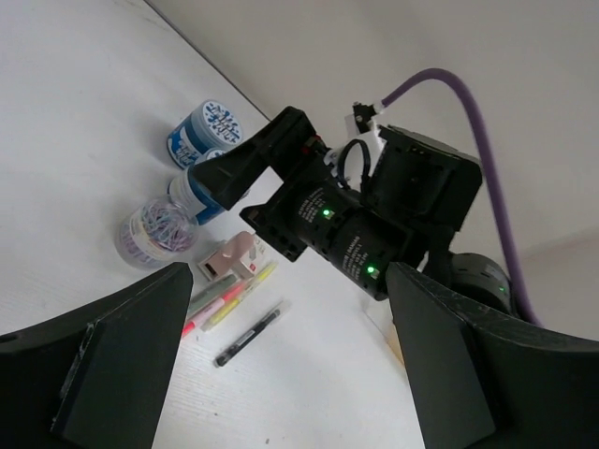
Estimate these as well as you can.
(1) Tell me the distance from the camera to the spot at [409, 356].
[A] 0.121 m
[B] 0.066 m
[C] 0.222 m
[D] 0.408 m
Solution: A
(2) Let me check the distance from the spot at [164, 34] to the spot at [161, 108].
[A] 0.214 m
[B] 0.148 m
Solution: B
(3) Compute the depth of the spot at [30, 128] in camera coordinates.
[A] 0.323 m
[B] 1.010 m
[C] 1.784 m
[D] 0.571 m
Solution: A
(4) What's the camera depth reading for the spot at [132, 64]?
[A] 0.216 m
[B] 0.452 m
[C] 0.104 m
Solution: B
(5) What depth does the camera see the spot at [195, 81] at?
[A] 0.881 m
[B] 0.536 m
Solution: B
